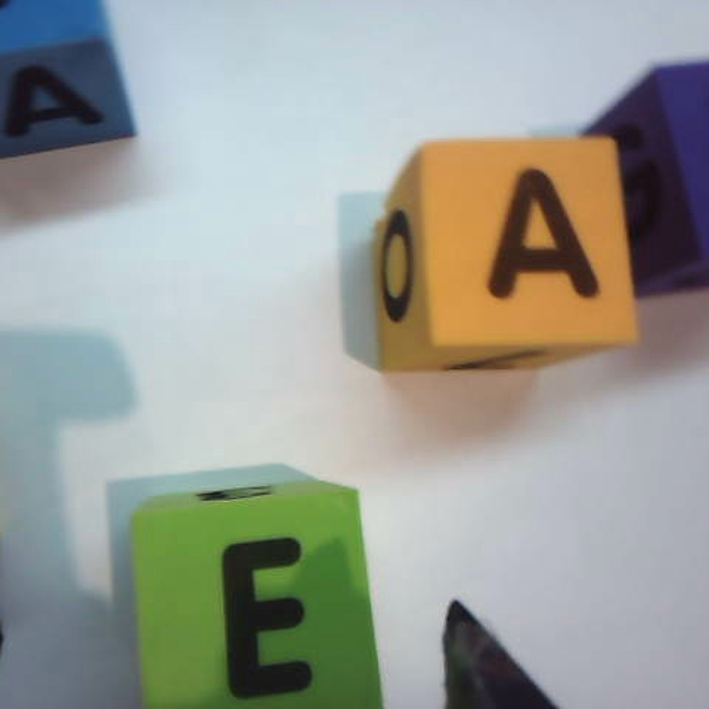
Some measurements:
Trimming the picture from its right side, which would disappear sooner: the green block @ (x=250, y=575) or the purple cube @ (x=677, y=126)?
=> the purple cube
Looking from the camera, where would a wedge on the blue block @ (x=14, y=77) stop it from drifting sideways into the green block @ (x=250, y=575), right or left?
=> right
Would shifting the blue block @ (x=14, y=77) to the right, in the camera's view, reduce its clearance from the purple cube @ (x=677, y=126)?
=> yes
